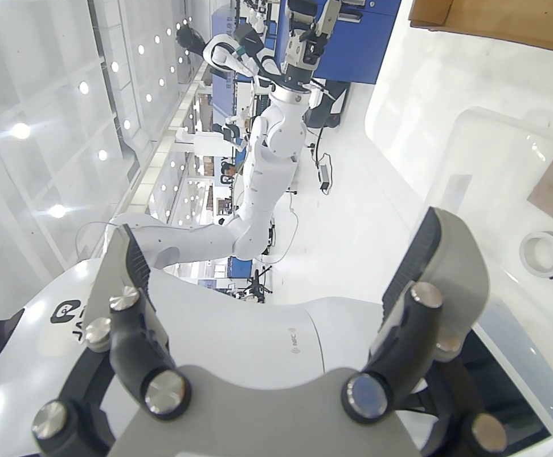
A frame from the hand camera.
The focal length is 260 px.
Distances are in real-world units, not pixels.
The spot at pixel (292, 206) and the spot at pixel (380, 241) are 2.10 metres apart.
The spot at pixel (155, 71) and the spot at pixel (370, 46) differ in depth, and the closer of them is the spot at pixel (370, 46).
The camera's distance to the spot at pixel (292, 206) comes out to 3.78 metres.
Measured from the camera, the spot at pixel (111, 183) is 4.35 metres away.
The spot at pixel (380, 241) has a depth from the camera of 1.79 metres.
